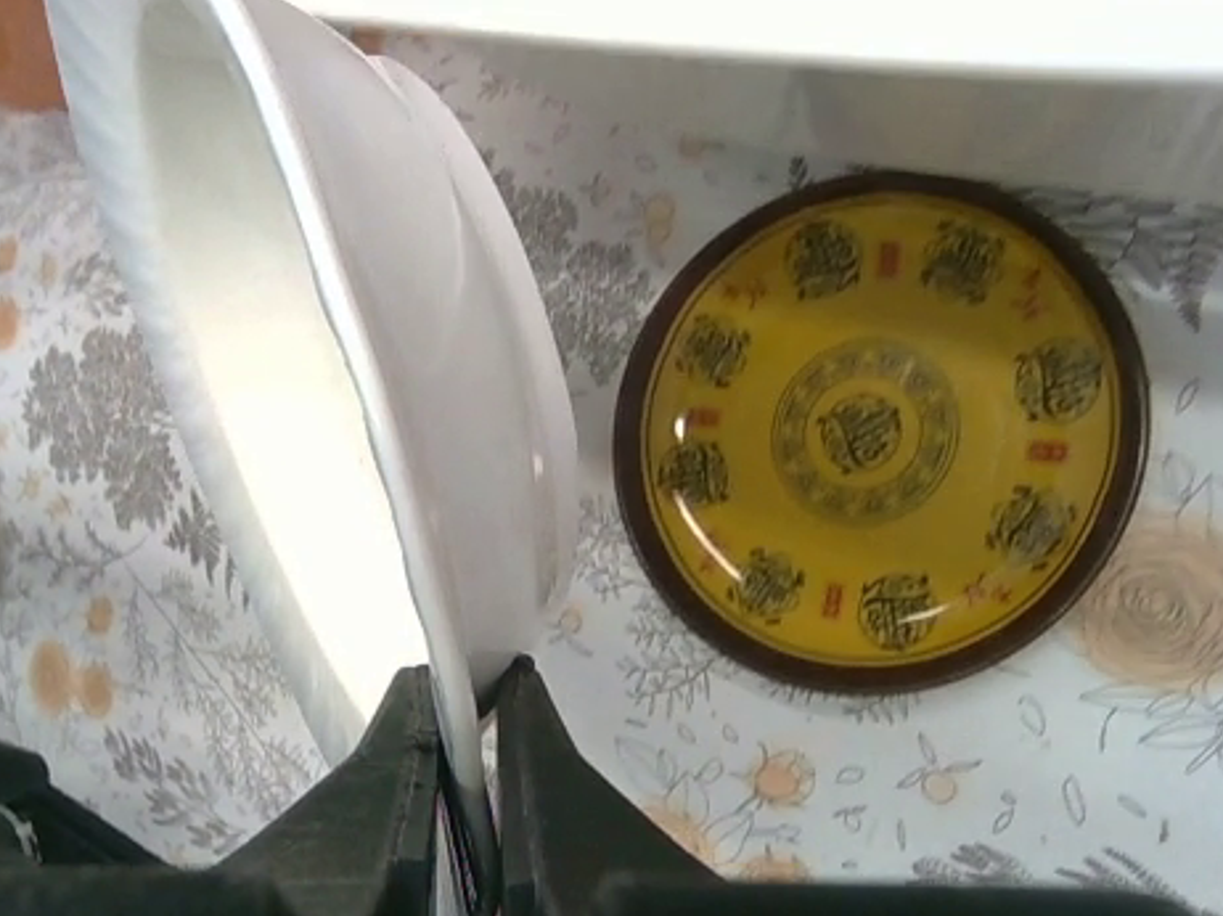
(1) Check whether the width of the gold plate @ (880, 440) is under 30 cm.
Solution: yes
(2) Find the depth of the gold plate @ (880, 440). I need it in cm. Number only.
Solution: 30.8
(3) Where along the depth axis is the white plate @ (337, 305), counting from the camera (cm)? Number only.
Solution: 10.7
